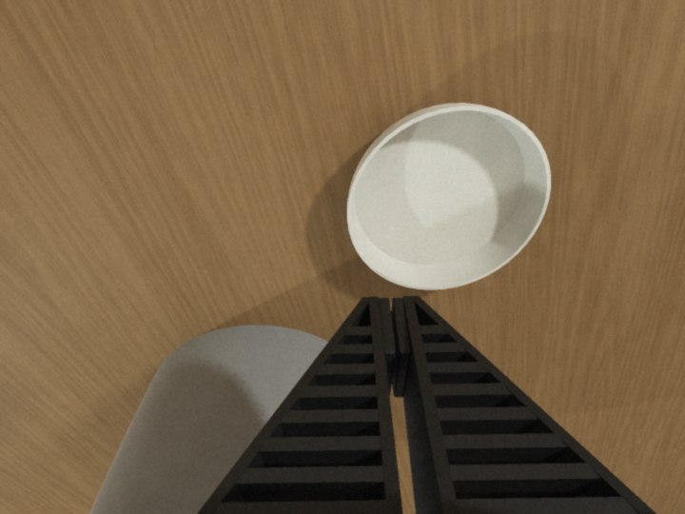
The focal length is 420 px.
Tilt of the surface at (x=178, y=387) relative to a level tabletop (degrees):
86
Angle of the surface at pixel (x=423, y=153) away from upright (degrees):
90
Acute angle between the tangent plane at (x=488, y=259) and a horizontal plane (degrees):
79
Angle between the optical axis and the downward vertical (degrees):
35
